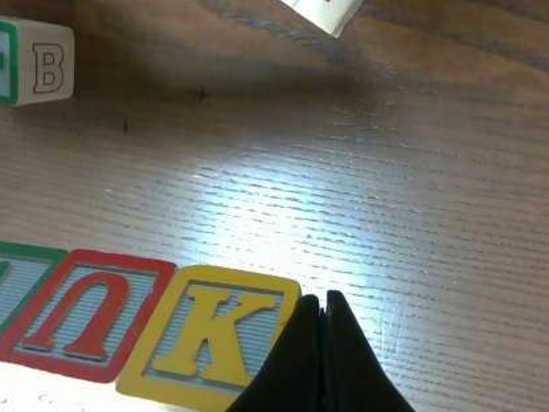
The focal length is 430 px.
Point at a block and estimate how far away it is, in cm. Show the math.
Position in the image: (8, 53)
Opposite edges: (3, 104), (12, 17)
Size in the image = √((12 − 3)² + (104 − 17)²) = 87 px
True size ≈ 3.1 cm
Depth = focal length × true size ÷ size in the image = 430 × 3.1 ÷ 87 = 15.3 cm
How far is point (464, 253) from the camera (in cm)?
17.5
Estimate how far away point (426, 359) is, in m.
0.19
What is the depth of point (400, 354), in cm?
19.2
